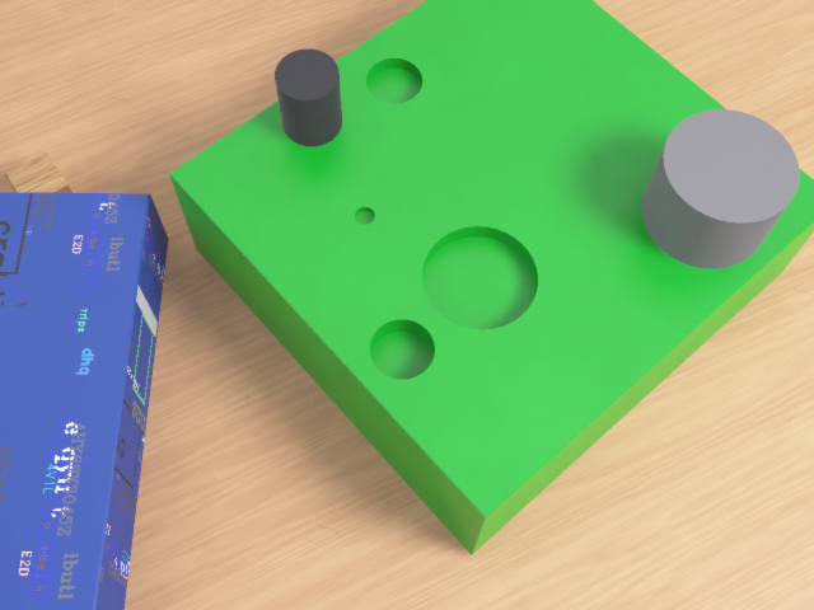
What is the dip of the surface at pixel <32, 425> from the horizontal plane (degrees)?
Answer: 0
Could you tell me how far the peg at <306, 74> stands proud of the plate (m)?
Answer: 0.030
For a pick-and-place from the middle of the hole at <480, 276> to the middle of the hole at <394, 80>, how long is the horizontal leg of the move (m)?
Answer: 0.097
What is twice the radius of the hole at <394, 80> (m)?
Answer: 0.023
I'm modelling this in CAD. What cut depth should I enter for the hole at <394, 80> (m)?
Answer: 0.007
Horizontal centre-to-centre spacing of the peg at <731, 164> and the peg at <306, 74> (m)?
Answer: 0.159
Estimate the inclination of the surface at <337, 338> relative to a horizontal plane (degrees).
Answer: 0
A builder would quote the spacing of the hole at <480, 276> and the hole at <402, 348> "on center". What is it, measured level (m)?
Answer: 0.042
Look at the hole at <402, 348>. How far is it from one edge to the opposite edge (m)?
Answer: 0.024
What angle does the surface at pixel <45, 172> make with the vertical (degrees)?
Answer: 90
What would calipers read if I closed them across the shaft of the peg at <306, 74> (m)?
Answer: 0.024
